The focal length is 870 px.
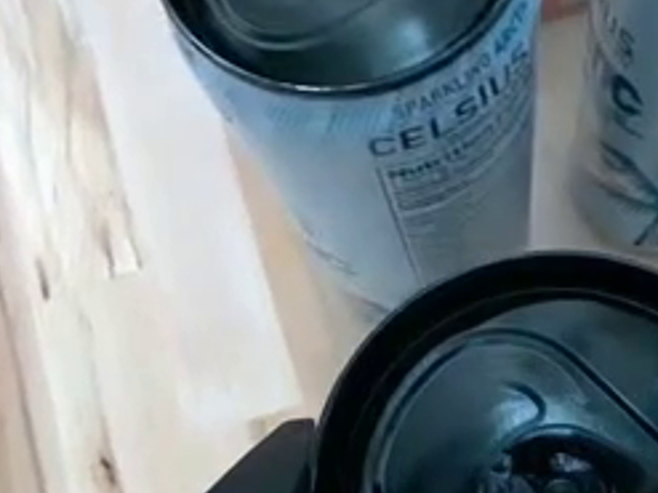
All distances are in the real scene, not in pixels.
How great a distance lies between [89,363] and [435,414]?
261 millimetres

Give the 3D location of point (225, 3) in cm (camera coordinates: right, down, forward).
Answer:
(-1.4, -3.4, 13.1)

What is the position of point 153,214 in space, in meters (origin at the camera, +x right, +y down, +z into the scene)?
(-0.065, -0.011, 0.351)

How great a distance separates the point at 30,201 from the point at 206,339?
0.308ft

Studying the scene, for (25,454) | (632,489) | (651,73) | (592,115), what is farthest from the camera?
(25,454)

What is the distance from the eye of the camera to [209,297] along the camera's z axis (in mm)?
334

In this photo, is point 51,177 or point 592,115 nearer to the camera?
point 592,115

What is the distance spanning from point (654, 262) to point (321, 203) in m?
0.15

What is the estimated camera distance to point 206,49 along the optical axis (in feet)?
0.42

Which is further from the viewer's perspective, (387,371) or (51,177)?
(51,177)

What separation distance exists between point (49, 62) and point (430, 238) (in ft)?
0.87

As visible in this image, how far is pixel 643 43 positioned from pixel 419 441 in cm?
11.7

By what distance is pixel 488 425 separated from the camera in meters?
0.09

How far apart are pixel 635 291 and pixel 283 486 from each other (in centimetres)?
4.4

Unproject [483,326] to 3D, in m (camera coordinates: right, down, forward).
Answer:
(0.018, 0.009, 0.096)

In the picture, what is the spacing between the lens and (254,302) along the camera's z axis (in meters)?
0.33

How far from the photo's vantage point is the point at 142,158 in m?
0.36

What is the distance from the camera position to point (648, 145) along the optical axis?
0.21 metres

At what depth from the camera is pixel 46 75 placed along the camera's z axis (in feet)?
1.26

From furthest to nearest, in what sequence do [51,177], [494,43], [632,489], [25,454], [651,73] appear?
[51,177] → [25,454] → [651,73] → [494,43] → [632,489]

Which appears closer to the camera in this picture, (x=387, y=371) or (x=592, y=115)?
(x=387, y=371)

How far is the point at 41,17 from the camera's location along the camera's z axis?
39.5cm

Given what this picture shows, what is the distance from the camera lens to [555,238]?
10.55 inches
